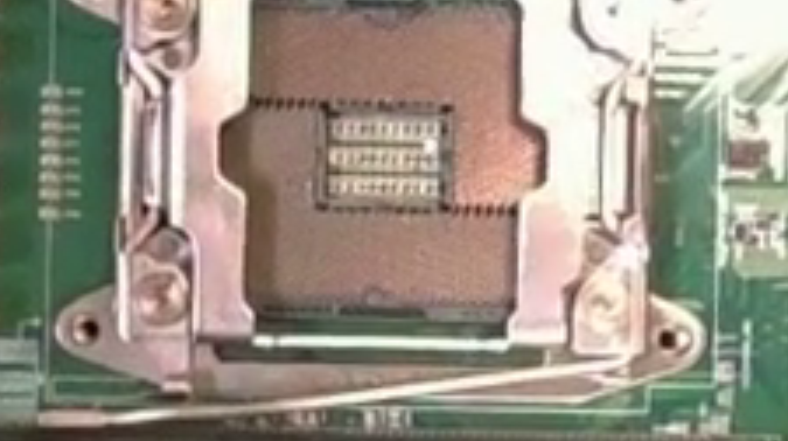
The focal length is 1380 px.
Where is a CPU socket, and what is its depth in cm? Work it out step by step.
Location: (383, 110)
Opposite edges: (124, 147), (646, 147)
Apparent span = 646 - 124 = 522 px
Physical span ≈ 8.1 cm
Depth = focal length · physical span / apparent span = 1380 · 8.1 / 522 = 21.4 cm
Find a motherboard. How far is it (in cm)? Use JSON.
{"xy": [264, 134], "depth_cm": 21.8}
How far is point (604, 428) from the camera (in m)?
0.219
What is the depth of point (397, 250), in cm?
21.8
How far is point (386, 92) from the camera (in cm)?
21.8
